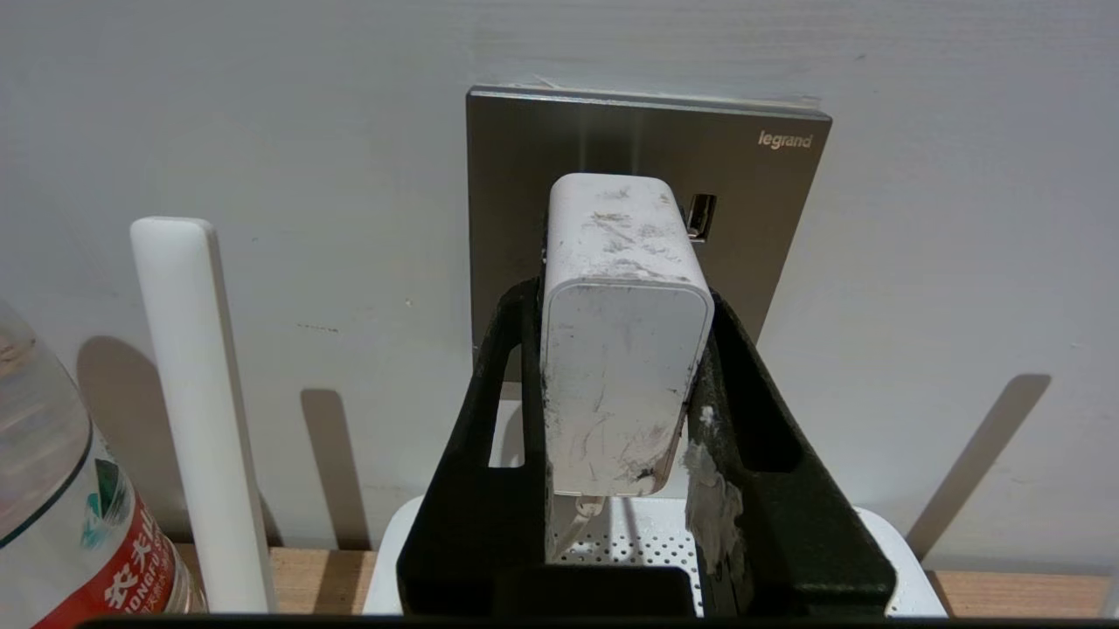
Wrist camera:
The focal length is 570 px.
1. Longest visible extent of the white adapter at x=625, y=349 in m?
Roughly 0.071 m.
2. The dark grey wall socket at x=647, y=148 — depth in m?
It's roughly 0.147 m from the lens.
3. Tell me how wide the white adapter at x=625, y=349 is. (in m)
Roughly 0.029 m.
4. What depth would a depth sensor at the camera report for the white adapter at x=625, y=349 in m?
It's about 0.102 m away.
